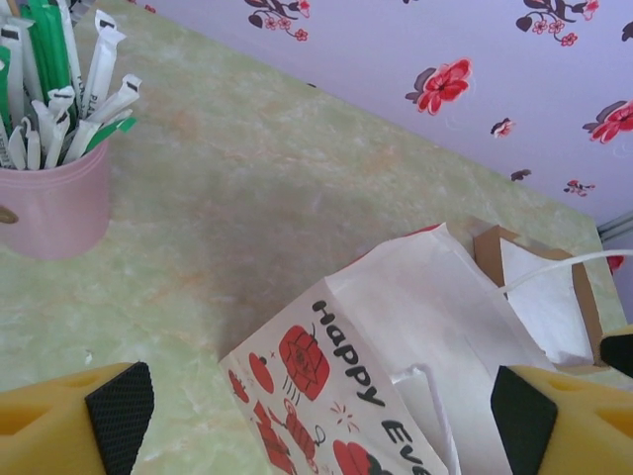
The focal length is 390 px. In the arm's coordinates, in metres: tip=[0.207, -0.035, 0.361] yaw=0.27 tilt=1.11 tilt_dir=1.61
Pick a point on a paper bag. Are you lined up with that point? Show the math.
Paper bag: at (309, 391)
Where the gripper would land, going straight down: (164, 438)
Gap right in the picture: about 0.074 m
Gap up in the picture: about 0.025 m
Picture right, in the arm's axes = (cos(yaw), sin(yaw)) = (cos(0.27), sin(0.27)) = (0.964, 0.267)
Picture up, in the arm's axes = (-sin(yaw), cos(yaw)) = (-0.267, 0.964)
Move = gap right * picture right + gap up * picture up = 0.074 * (0.964, 0.267) + 0.025 * (-0.267, 0.964) = (0.065, 0.044) m
Target = tip + move = (0.207, -0.035) + (0.065, 0.044) = (0.272, 0.009) m
Length of the move = sqrt(0.065^2 + 0.044^2) = 0.078 m
Lined up (within 0.02 m)? 0.078 >= 0.02, so no
